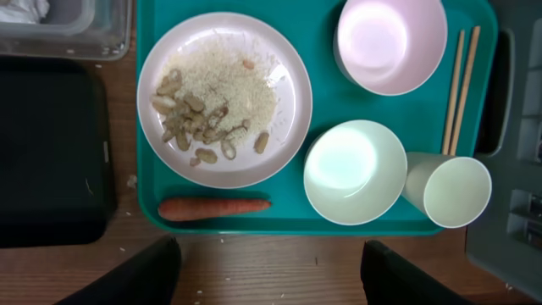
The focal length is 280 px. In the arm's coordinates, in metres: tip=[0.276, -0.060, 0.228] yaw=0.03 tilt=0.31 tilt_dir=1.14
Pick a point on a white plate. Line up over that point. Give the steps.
White plate: pixel (249, 35)
Going straight down, the gripper lands at: (243, 146)
Error right in the picture: about 0.008 m
Error up in the picture: about 0.123 m
Picture right, in the arm's axes = (cos(yaw), sin(yaw)) = (cos(0.03), sin(0.03)) = (1.000, 0.030)
Picture up, in the arm's axes = (-sin(yaw), cos(yaw)) = (-0.030, 1.000)
Move = error right * picture right + error up * picture up = 0.008 * (1.000, 0.030) + 0.123 * (-0.030, 1.000) = (0.004, 0.123) m
Target = tip + move = (0.276, -0.060) + (0.004, 0.123) = (0.280, 0.063) m
Distance to move = sqrt(0.004^2 + 0.123^2) = 0.123 m
Lined up before moving (within 0.02 m)? 0.123 >= 0.02, so no
